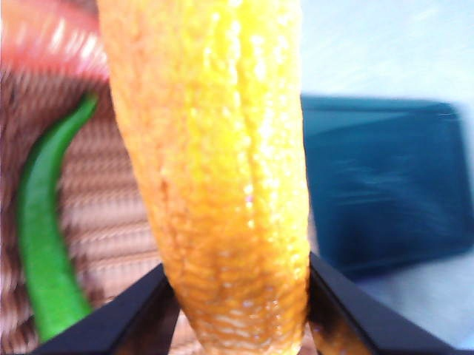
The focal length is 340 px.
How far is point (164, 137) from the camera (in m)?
0.07
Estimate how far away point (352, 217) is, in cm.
30.2
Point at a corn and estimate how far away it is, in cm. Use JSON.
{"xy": [223, 170], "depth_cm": 7.3}
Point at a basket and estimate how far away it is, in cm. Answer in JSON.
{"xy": [112, 222], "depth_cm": 21.8}
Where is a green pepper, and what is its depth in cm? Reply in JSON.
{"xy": [48, 252], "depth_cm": 18.3}
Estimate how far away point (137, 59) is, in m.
0.07
